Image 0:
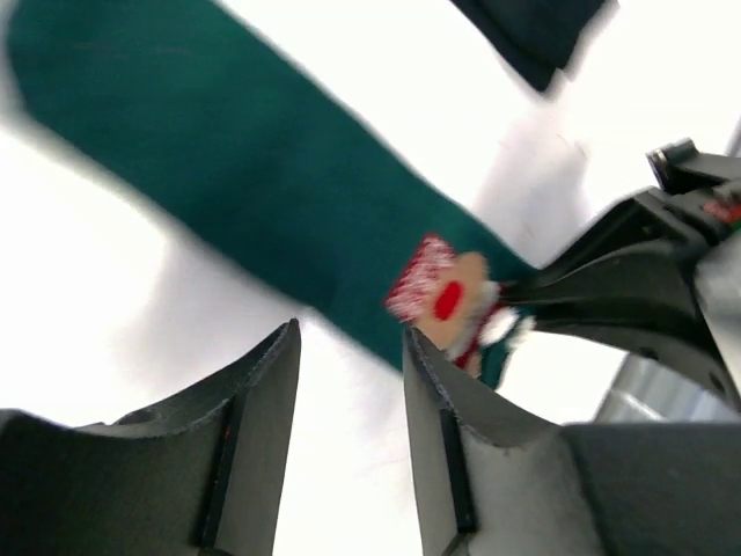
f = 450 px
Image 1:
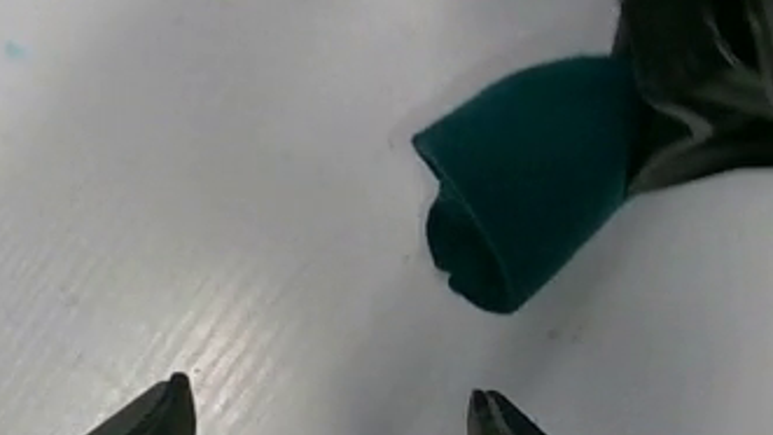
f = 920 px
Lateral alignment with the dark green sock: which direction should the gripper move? right
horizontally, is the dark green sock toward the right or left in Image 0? left
